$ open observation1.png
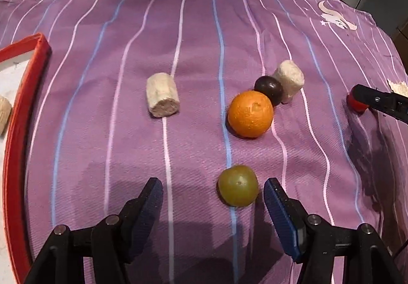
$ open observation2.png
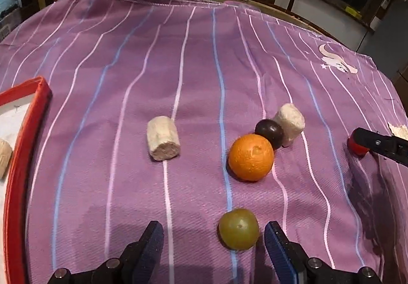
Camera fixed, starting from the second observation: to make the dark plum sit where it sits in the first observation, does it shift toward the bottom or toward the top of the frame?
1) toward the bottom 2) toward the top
2)
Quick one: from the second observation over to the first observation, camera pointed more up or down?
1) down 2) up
1)
